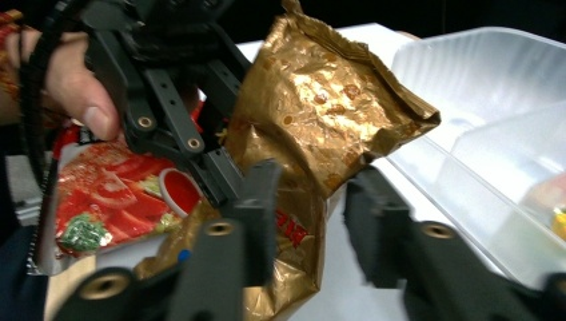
* **depth margin the point at (410, 68) over the point at (366, 123):** 16.1 centimeters.
* **depth margin the point at (357, 305) over the point at (218, 159):** 3.8 centimeters.
* **Euclidean the point at (119, 242)–the point at (218, 159):** 9.4 centimeters.
* **camera depth of the point at (119, 242):** 17.5 centimeters.
